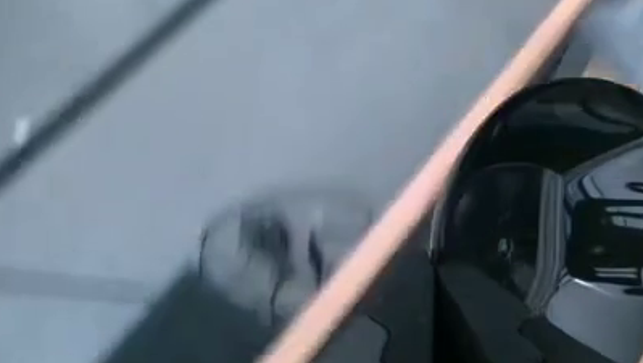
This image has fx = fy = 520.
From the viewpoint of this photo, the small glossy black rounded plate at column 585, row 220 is 5 in away.
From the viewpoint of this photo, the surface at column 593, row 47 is 8 in away.
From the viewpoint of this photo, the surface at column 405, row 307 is 3 in away.
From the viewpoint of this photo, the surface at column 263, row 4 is 59 in away.
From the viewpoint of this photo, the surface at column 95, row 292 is 48 in away.
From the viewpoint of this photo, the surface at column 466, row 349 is 3 in away.
